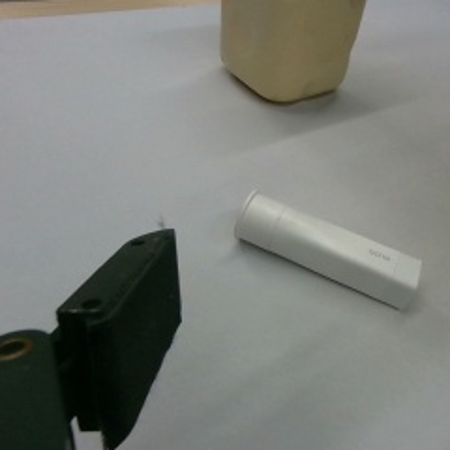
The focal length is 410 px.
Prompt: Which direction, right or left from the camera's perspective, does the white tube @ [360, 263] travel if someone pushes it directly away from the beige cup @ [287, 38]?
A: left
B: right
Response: B: right

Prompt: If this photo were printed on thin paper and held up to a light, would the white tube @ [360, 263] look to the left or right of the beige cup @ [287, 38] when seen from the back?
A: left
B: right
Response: A: left

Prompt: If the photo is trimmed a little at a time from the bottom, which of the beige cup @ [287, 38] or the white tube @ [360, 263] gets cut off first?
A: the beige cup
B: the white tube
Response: B: the white tube

